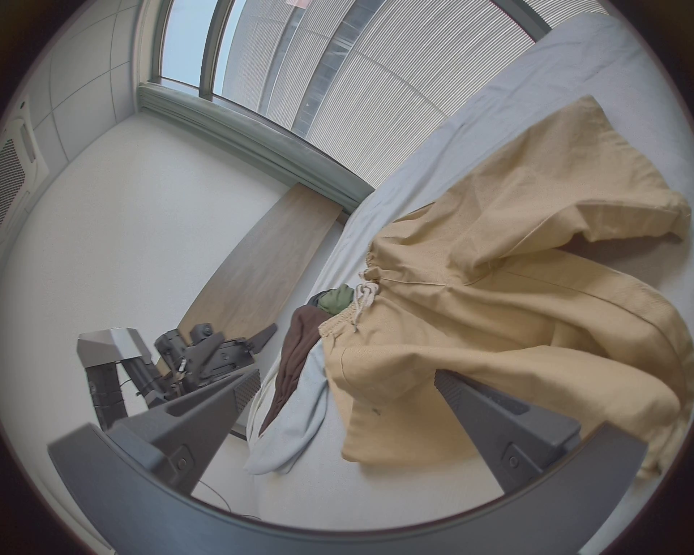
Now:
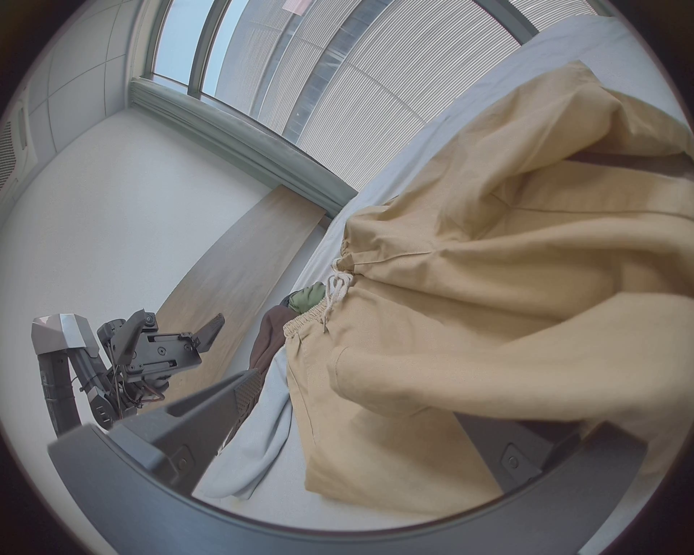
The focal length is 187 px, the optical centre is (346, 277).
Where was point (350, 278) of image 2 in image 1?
[376, 287]
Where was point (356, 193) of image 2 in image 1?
[372, 190]
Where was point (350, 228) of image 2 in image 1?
[377, 247]
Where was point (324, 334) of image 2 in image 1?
[355, 334]
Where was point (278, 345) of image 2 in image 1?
[313, 341]
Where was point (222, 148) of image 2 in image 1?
[238, 148]
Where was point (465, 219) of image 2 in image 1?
[466, 271]
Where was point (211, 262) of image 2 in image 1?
[236, 261]
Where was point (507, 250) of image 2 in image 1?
[489, 298]
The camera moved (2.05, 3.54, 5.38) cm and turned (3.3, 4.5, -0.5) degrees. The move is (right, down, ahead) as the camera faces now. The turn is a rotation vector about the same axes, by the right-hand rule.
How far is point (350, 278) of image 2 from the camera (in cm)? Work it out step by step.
In image 1: (376, 287)
Lens distortion: small
Without the rotation = (376, 287) rotated by (-3.3, -4.5, 0.5) degrees = (361, 298)
Shift in y = 298 − 278 = 20 px
Pixels from centre = 298 − 277 = 21 px
Depth = (focal length × move down − pixels from centre × move ahead) ÷ shift = (187 × 3.54 − 21 × 5.38) ÷ 20 = (661.98 − 112.98) ÷ 20 = 549 ÷ 20 = 27.4 cm
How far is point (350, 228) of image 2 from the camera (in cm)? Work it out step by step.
In image 1: (377, 247)
Lens distortion: small
Without the rotation = (377, 247) rotated by (-3.3, -4.5, 0.5) degrees = (362, 258)
Shift in y = 258 − 228 = 30 px
Pixels from centre = 258 − 277 = -19 px
Depth = (focal length × move down − pixels from centre × move ahead) ÷ shift = (187 × 3.54 − (-19) × 5.38) ÷ 30 = (661.98 − (-102.22)) ÷ 30 = 764.2 ÷ 30 = 25.5 cm
